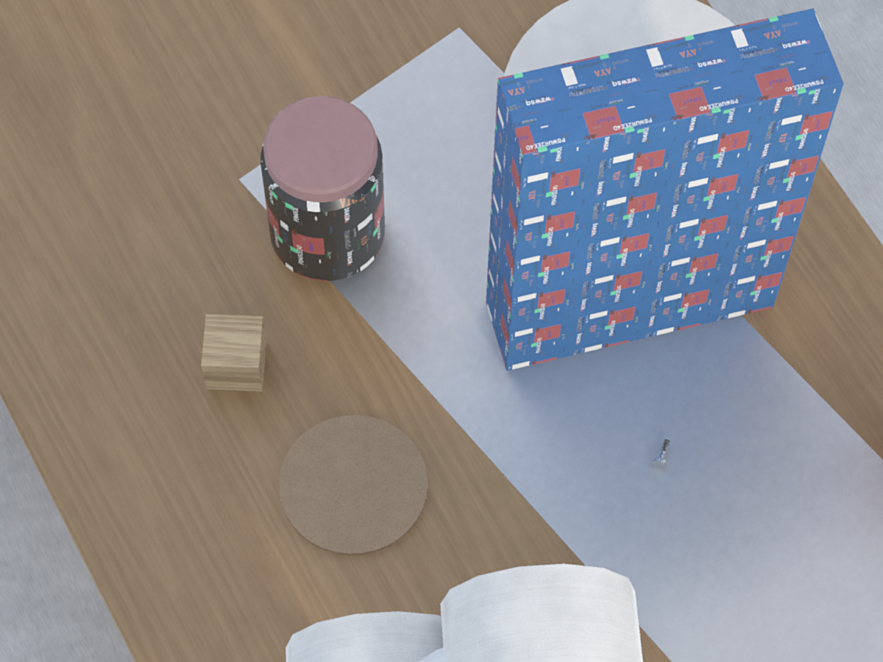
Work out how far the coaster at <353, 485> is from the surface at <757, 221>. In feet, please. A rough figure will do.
1 ft
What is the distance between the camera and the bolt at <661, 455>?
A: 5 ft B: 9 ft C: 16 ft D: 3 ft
A
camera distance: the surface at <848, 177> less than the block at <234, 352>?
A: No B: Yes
A
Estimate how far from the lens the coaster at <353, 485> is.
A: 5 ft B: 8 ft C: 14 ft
A
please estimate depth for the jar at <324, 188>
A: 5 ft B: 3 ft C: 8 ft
A
